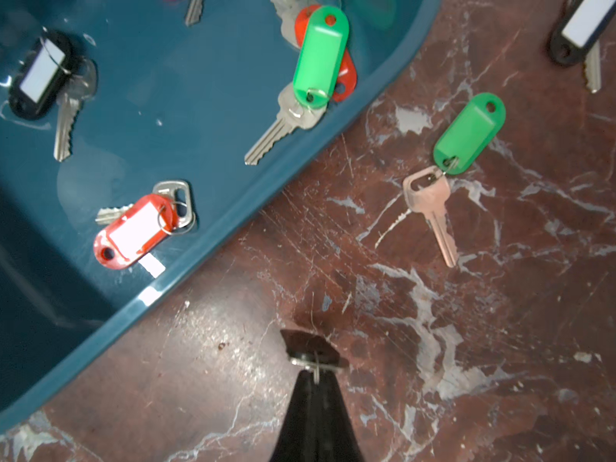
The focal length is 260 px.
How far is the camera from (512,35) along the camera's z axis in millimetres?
143

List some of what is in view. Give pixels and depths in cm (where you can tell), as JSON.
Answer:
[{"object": "table", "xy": [514, 320], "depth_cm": 14.2}, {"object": "green-tagged key", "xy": [469, 134], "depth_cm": 14.1}, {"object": "black-tagged key", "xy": [308, 347]}]

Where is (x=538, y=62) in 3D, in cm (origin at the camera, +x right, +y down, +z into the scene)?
(13.0, -8.8, 14.3)

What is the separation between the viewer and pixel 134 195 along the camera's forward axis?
5.68 inches

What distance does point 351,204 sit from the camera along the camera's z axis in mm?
145

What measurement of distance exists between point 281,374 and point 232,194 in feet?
0.32

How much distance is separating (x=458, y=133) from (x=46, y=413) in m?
0.27

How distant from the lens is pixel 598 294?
14.1 centimetres

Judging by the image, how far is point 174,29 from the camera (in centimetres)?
14.4

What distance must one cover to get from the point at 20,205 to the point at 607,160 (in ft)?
1.07

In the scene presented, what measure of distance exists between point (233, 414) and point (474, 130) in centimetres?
19.9

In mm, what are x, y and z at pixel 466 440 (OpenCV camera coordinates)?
(89, 109, 142)

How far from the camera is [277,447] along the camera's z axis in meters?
0.06

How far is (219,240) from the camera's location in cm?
7.9

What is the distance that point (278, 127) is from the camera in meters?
0.14
